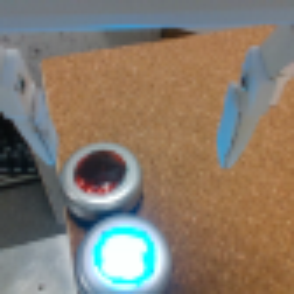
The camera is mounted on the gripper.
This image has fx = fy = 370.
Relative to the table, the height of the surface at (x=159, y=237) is 4 centimetres.
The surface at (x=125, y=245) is 4 centimetres above the table.
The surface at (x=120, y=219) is 4 centimetres above the table.
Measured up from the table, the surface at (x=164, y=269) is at 4 centimetres.
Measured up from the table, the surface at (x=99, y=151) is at 4 centimetres.
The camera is 28 centimetres above the table.
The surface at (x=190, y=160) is 0 centimetres above the table.
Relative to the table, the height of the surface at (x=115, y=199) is 4 centimetres.
